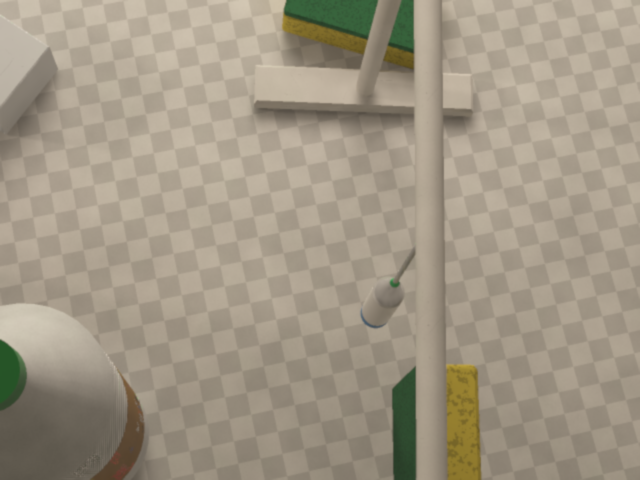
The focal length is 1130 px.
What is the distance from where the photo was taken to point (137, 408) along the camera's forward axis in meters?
0.69

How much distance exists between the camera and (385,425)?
0.78 metres

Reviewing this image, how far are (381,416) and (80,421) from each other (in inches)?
11.93

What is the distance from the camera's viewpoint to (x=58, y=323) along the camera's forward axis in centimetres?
53.4

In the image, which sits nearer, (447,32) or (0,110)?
(0,110)

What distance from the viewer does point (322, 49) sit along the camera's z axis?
2.768ft

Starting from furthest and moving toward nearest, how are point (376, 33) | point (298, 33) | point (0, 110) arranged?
1. point (298, 33)
2. point (0, 110)
3. point (376, 33)

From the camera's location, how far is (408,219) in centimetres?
81.6

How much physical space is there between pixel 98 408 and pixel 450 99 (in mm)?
402

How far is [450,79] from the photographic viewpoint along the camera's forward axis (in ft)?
2.73

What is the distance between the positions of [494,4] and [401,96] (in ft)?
0.36

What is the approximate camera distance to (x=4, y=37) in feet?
2.58

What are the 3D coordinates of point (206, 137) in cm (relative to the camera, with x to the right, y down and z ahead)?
(-8.2, -7.4, 82.0)

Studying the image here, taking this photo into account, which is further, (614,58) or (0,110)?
(614,58)

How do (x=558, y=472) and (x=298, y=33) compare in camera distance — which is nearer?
(x=558, y=472)

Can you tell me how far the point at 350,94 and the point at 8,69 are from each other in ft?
0.79

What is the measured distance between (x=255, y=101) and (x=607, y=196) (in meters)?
0.27

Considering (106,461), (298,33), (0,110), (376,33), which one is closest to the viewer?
(106,461)

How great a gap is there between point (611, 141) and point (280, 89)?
248 mm

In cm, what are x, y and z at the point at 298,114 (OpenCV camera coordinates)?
(-1.6, -9.2, 83.0)

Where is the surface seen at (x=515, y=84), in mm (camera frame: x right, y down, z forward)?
(146, -116, 848)

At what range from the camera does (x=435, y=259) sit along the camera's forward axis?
1.639 ft

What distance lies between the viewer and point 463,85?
83.2 cm
